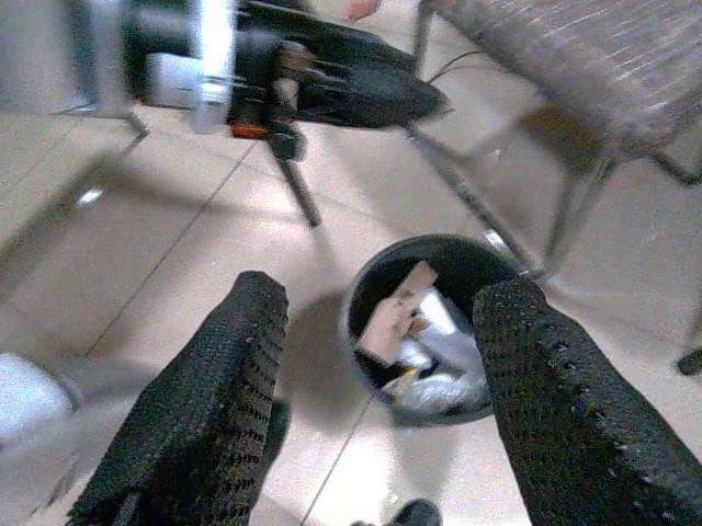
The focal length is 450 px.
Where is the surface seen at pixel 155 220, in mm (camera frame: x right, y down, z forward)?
(-425, -86, 951)

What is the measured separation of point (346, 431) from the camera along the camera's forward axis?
71.6 centimetres

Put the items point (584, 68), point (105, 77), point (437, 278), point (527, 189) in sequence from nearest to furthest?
point (105, 77), point (584, 68), point (437, 278), point (527, 189)

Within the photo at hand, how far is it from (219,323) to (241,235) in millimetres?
854

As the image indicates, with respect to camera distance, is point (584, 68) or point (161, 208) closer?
point (584, 68)

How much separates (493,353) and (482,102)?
96.4cm

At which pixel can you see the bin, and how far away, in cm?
[365,287], 58.6 cm

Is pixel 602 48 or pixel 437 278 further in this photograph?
pixel 437 278

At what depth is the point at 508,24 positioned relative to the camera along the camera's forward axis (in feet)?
1.647

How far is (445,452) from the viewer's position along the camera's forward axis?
678 mm

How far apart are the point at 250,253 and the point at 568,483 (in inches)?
33.53

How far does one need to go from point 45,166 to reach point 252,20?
1167 millimetres

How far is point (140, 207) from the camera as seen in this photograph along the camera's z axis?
0.972 metres

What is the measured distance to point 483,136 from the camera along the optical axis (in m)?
0.920

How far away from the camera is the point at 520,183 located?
864 mm

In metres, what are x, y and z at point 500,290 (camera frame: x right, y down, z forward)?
(0.032, 0.007, 0.097)

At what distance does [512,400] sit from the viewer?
0.083 meters

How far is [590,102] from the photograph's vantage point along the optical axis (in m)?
0.444
